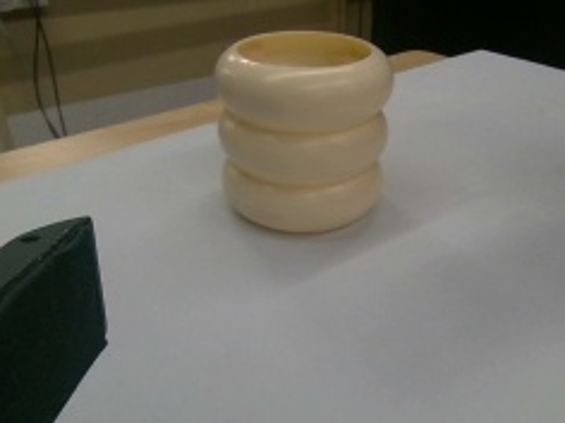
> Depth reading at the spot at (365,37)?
77.1 inches
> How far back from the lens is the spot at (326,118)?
10.7 inches
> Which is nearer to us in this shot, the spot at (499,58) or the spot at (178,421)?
The spot at (178,421)
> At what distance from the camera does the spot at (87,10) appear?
57.1 inches
